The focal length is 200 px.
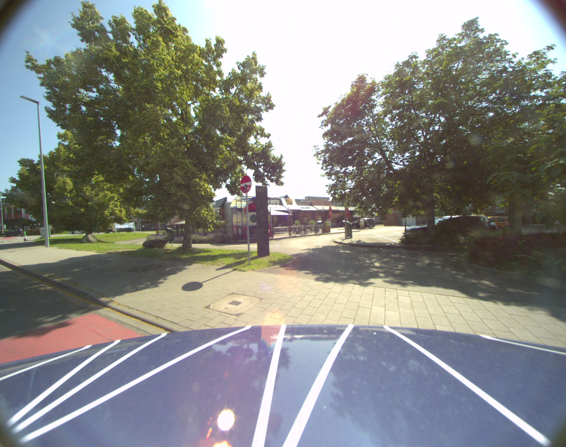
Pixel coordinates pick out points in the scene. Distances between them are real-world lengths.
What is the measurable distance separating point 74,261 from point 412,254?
15424mm

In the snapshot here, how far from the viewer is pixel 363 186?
36.8 ft

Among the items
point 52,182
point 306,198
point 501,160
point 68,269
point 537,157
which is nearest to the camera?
point 537,157

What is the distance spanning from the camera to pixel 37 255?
11107mm

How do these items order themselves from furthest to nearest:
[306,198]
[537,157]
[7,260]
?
1. [306,198]
2. [7,260]
3. [537,157]

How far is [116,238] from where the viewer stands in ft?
89.8

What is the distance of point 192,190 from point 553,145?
902cm

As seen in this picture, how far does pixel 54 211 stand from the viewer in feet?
61.7

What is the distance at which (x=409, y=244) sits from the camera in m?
11.4

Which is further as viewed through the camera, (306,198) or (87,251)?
(306,198)

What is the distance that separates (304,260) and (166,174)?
5916 millimetres

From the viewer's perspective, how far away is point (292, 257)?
9011 mm

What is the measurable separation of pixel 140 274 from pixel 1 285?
4049 millimetres

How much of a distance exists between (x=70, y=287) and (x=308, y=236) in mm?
17029

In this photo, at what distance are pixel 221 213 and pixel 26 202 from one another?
1688 cm

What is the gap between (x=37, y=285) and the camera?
19.3 feet

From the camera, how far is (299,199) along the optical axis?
32827 mm

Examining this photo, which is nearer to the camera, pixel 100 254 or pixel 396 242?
pixel 100 254

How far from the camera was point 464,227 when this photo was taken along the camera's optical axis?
10.9m

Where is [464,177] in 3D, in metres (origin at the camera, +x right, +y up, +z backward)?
(7.67, 2.05, -8.43)

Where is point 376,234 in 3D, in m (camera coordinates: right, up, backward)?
(9.31, -0.88, -20.01)

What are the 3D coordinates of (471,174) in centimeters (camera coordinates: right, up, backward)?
(791, 214, -838)

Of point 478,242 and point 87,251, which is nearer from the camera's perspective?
point 478,242
